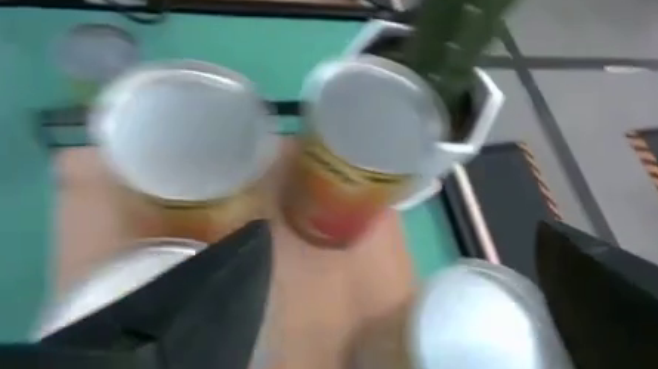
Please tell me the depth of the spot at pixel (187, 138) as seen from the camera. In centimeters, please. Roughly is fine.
20 cm
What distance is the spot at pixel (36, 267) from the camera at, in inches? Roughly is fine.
15 in
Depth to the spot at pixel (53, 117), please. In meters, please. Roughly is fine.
0.45 m
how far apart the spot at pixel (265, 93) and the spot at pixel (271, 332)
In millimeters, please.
304 mm
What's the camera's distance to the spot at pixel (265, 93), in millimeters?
511 mm
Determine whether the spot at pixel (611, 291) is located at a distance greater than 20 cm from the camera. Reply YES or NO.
NO
